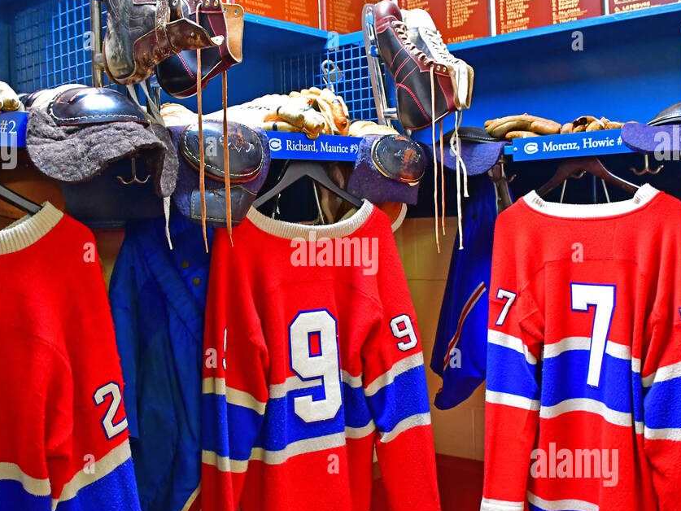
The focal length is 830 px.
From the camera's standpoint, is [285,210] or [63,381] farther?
[285,210]

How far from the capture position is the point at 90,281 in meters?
1.47

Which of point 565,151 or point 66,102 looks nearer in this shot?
point 66,102

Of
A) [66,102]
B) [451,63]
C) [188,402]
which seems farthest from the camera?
[451,63]

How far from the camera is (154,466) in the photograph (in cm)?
166

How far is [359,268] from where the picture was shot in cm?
187

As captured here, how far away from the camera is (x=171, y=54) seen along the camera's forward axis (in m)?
1.45

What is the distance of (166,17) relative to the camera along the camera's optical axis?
142 centimetres

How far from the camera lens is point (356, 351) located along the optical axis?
185 cm

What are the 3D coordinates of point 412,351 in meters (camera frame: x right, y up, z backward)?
(0.17, -0.22, -1.91)

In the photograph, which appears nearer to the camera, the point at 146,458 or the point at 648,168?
the point at 146,458

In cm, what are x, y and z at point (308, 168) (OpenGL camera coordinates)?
(-7, 19, -182)

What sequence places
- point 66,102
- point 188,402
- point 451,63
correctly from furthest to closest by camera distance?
point 451,63 > point 188,402 > point 66,102

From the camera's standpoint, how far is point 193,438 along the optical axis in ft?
5.44

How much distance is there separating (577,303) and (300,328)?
0.65 m

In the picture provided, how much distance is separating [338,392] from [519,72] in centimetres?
124

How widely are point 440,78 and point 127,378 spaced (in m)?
0.98

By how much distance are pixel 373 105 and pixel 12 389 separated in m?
1.29

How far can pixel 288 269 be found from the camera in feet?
5.83

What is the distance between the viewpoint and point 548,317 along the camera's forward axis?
1923mm

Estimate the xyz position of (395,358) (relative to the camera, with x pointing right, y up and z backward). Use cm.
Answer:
(12, -24, -189)

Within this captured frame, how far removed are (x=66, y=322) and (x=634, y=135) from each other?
126 centimetres

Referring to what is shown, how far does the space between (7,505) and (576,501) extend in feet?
4.06
